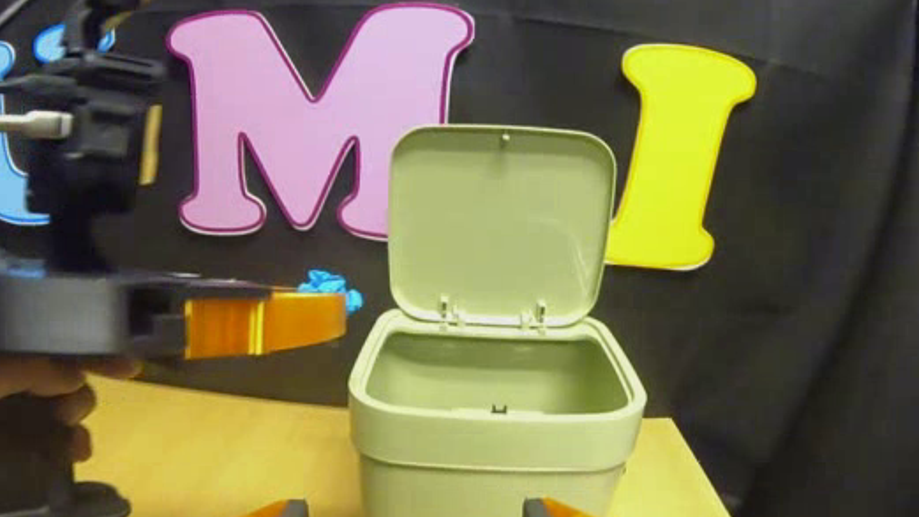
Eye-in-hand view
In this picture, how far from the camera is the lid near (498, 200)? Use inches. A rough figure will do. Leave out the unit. 18
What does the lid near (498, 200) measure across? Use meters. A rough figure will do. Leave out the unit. 0.18
